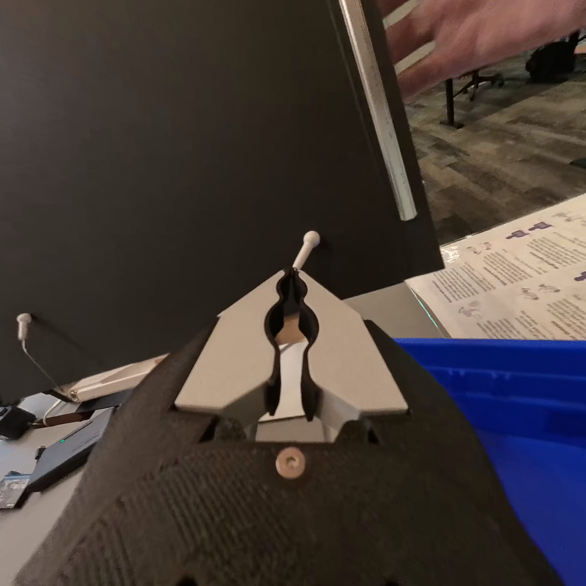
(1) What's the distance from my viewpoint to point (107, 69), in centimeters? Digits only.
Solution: 15
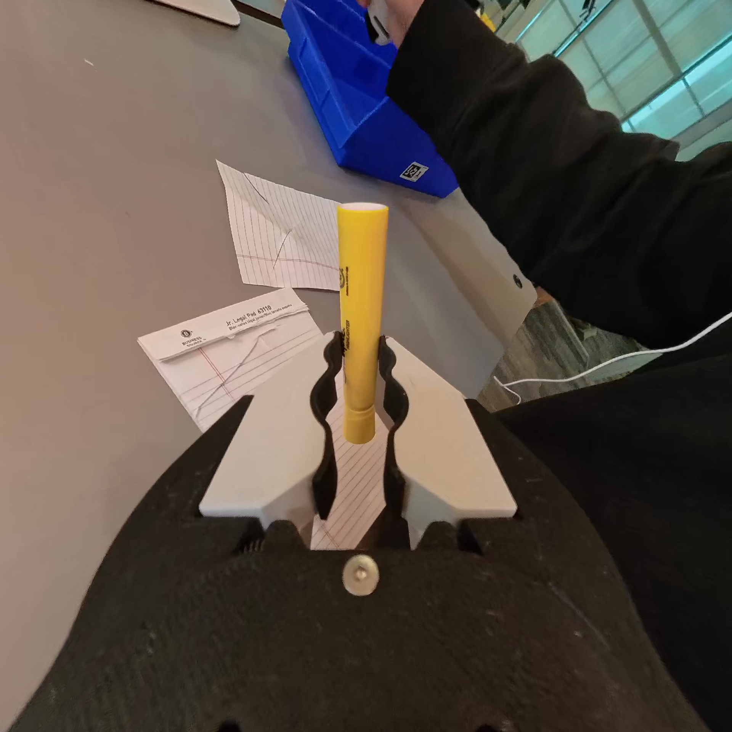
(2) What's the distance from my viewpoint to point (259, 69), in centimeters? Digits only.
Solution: 37
